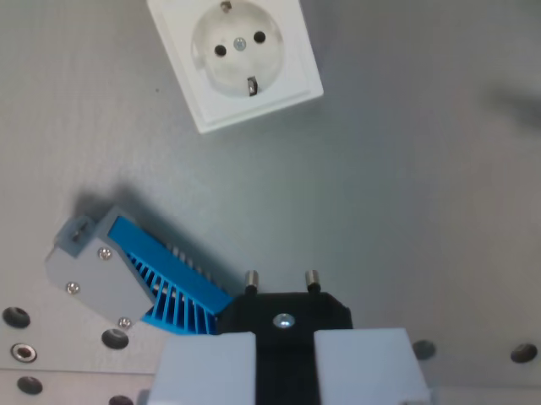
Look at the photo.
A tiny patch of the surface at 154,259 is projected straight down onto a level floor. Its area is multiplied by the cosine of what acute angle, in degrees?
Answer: 89
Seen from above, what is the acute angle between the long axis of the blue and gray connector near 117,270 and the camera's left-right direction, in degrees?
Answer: 44
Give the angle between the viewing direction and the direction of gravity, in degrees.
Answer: 25
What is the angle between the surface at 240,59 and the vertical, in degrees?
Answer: 85
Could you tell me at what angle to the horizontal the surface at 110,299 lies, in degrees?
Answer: 1
